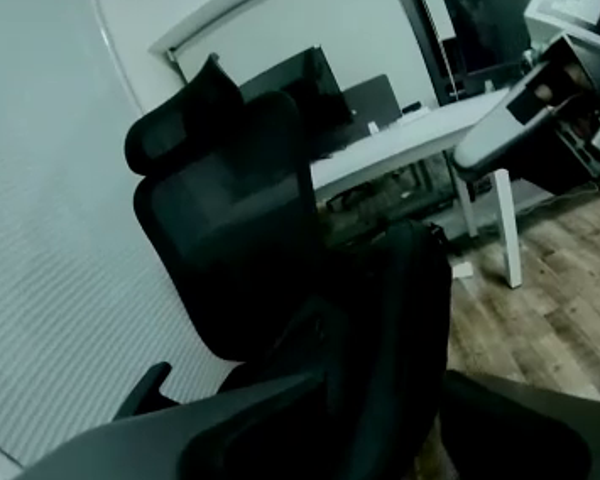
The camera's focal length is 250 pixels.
| more distant: the surface at (445, 58) or the surface at (531, 294) | The surface at (445, 58). |
| the surface at (401, 161) depth (from camera) | 73.8 centimetres. |
| farther of the surface at (342, 129) and the surface at (533, 289) | The surface at (342, 129). |
| closer to camera (the surface at (467, 222) vs the surface at (565, 321)) | The surface at (565, 321). |
| line length the surface at (565, 321) to the surface at (533, 289) | 23.5 centimetres. |
| the surface at (401, 161) to the surface at (445, 58) dist | 109.7 centimetres. |
| direct distance the surface at (531, 294)–the surface at (342, 129) | 124.7 centimetres. |
